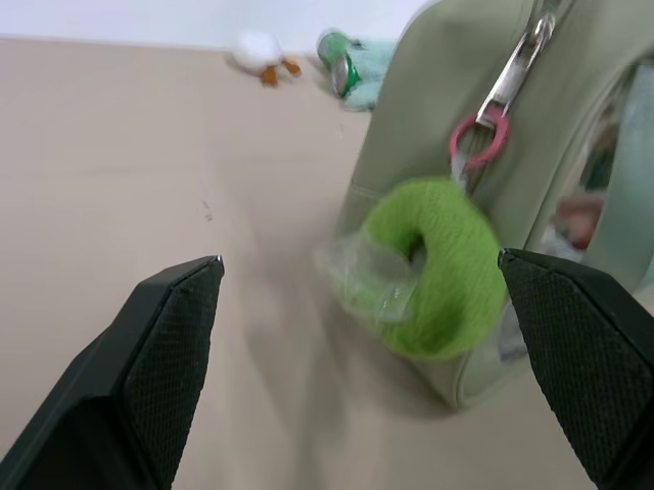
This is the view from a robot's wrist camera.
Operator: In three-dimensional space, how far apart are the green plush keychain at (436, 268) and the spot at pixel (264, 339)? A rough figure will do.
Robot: Straight line: 10 cm.
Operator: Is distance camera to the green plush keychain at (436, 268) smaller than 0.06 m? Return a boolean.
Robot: False
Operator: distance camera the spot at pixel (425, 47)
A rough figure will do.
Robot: The camera is 15 cm from the spot at pixel (425, 47).
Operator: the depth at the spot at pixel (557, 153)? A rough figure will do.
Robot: Looks like 13 cm.
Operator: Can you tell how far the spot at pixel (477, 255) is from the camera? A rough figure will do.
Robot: It's roughly 13 cm from the lens.
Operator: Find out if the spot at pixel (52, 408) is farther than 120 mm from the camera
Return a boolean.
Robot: False
